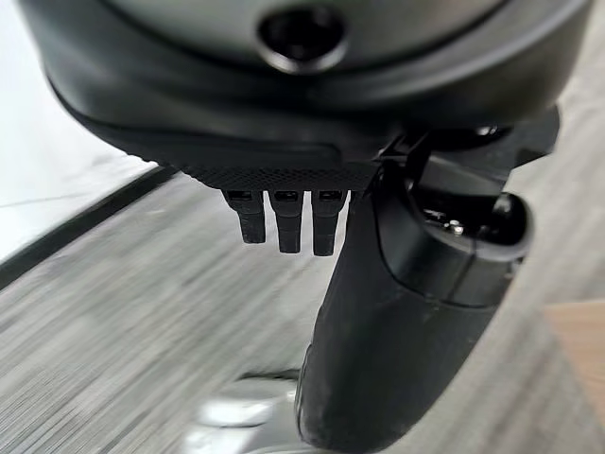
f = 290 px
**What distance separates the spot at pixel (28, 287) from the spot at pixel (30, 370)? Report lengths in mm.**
About 139 mm

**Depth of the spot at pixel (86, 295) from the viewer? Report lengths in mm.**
About 512 mm

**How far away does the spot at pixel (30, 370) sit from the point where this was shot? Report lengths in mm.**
About 470 mm

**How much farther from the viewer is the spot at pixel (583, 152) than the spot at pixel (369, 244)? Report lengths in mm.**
About 864 mm

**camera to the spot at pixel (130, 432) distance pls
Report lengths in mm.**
About 483 mm

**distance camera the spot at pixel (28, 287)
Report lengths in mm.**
About 494 mm

